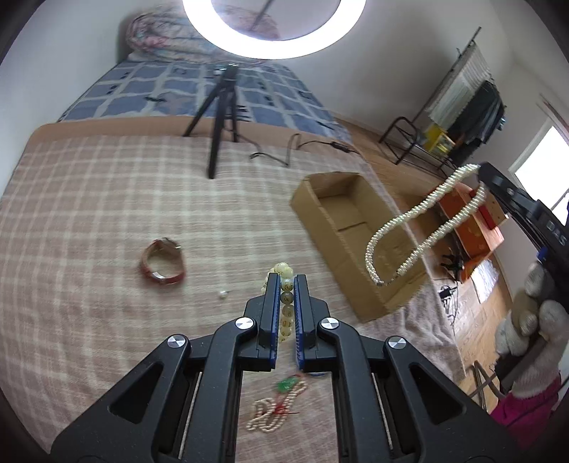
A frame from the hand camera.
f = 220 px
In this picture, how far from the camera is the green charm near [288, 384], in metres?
0.22

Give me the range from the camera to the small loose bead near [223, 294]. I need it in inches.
10

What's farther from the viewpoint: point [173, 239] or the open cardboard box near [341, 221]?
open cardboard box near [341, 221]

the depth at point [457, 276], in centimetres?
109

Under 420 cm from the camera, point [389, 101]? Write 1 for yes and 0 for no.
1

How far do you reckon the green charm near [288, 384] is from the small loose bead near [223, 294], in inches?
6

